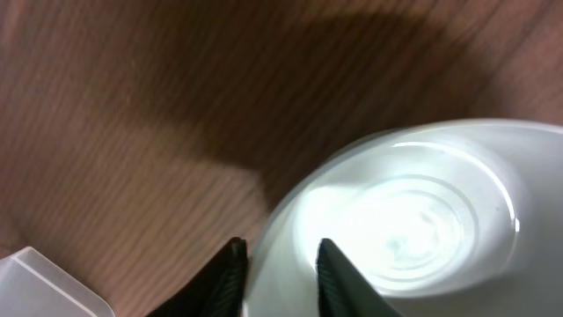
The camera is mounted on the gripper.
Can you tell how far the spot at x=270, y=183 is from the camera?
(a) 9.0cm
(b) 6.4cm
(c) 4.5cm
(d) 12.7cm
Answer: d
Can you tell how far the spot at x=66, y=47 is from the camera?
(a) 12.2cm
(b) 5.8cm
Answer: a
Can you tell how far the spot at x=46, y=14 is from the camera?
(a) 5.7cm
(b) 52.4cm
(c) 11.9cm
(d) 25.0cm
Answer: c
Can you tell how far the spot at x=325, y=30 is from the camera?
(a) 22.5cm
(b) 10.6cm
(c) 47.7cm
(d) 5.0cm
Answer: b
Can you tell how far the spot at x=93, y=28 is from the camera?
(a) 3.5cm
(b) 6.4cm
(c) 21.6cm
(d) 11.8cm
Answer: d
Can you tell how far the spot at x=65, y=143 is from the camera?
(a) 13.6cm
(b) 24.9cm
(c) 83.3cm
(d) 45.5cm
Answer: a
